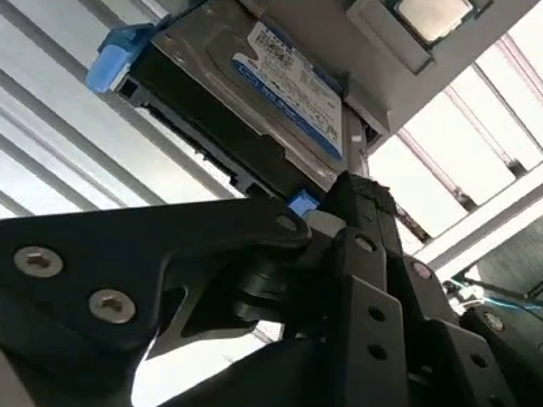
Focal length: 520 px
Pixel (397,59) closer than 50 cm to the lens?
Yes
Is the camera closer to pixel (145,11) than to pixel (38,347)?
No
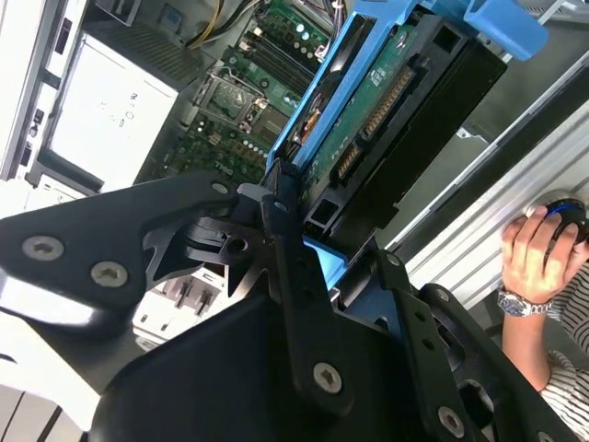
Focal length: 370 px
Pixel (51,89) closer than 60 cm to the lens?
Yes
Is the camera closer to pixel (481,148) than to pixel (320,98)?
No
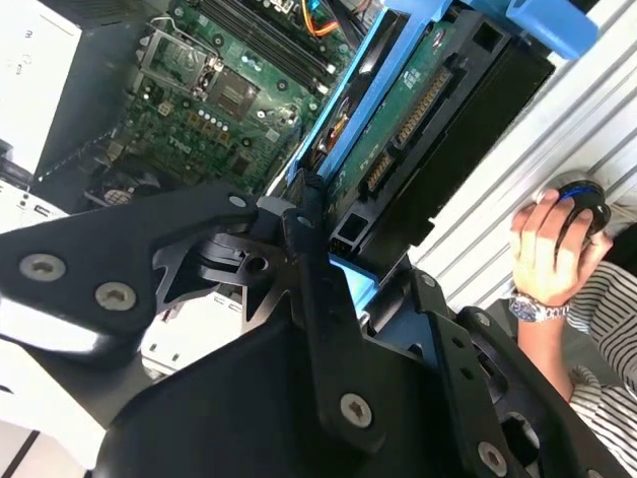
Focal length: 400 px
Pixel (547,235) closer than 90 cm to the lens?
Yes
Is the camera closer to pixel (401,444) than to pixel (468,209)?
Yes
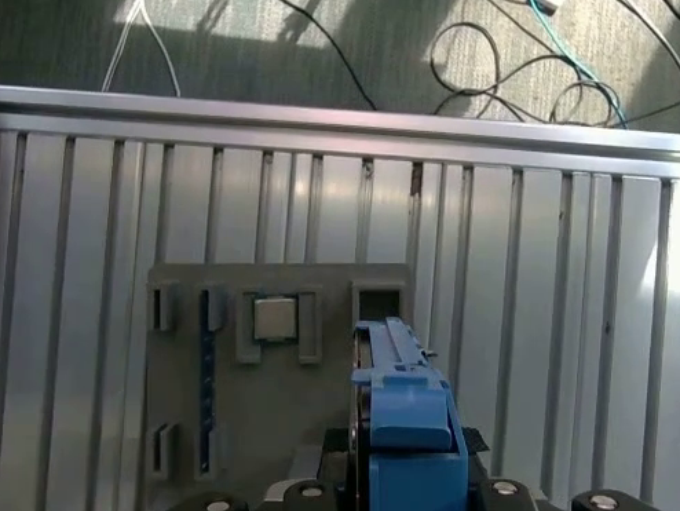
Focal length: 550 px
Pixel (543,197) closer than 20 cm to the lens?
No
